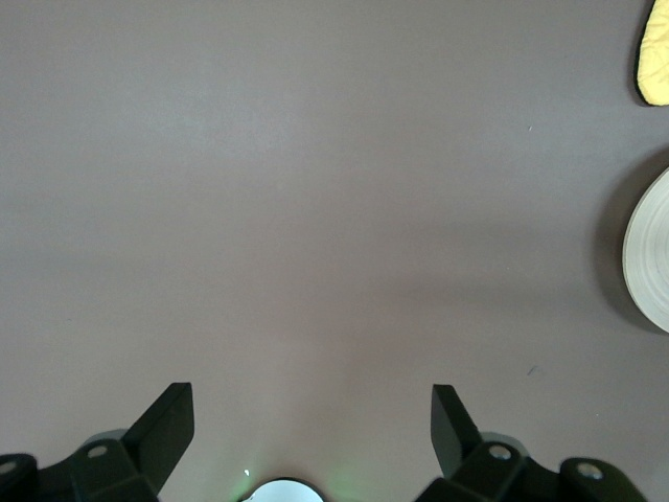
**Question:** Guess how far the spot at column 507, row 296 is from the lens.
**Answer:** about 630 mm

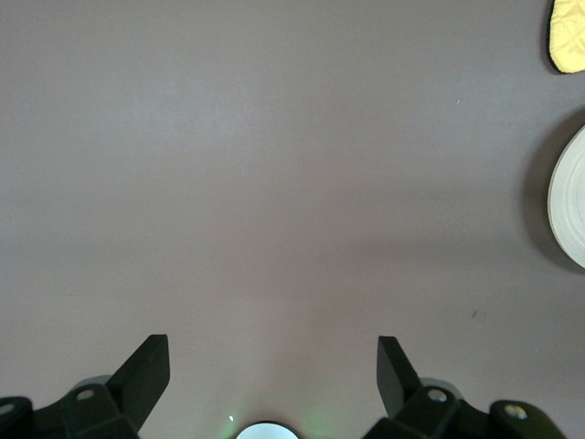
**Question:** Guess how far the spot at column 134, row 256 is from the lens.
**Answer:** about 657 mm

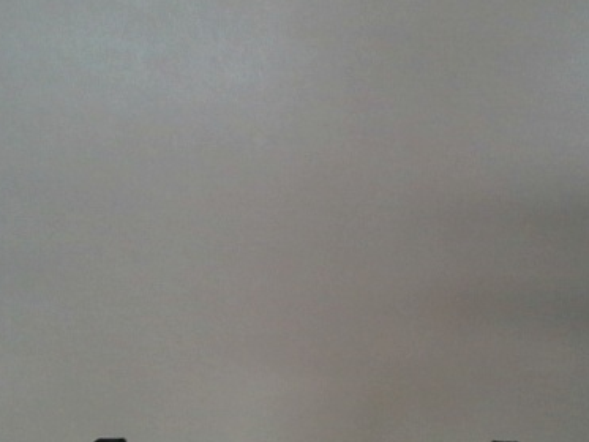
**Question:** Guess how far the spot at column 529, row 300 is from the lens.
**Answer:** about 612 mm

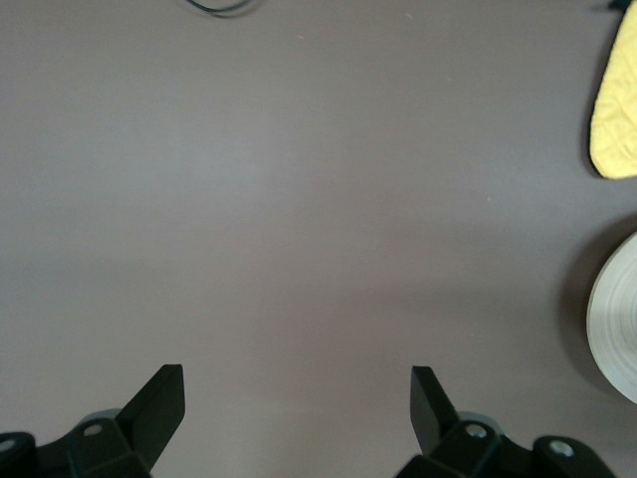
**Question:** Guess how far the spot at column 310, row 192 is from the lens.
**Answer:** about 577 mm

